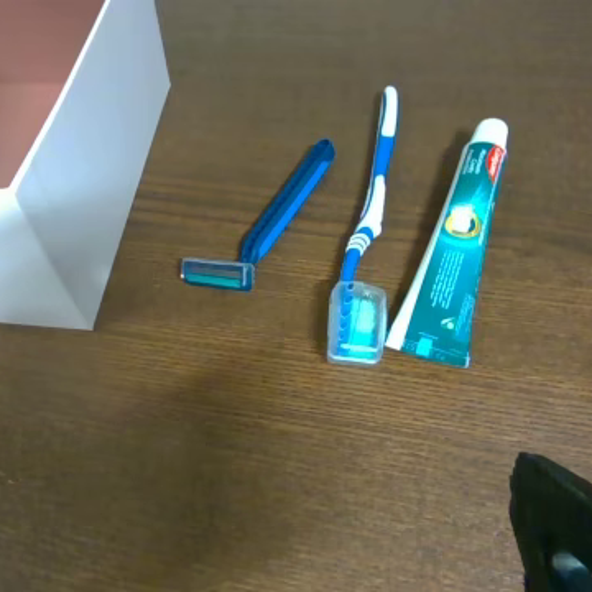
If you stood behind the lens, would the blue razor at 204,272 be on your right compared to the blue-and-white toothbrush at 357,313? No
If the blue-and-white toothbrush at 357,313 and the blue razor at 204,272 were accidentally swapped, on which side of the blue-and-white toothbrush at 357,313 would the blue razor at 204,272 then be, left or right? Right
